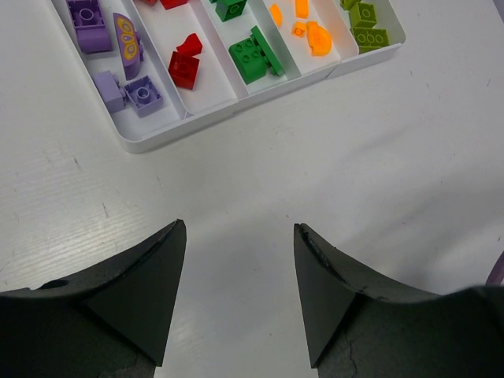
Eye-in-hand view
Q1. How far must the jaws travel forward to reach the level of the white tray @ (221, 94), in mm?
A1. 259 millimetres

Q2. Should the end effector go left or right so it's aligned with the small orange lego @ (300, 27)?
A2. right

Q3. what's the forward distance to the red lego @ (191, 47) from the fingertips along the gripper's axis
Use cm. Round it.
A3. 29 centimetres

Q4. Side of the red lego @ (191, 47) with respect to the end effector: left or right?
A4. left

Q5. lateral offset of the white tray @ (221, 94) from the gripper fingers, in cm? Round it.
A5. left by 3 centimetres

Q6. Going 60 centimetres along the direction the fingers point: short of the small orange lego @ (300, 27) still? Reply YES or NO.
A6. NO

